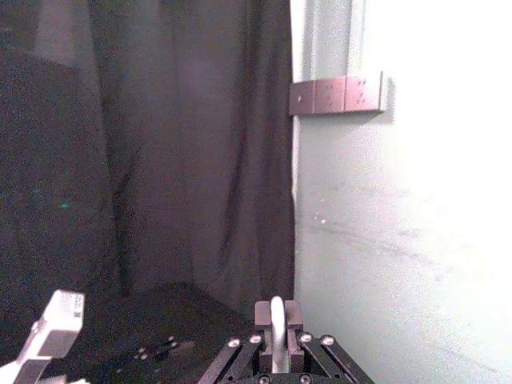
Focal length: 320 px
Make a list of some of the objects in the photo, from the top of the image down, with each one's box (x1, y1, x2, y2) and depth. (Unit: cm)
- black curtain: [0, 0, 294, 341]; 75.6 cm
- brown wall bracket: [289, 72, 387, 115]; 75.2 cm

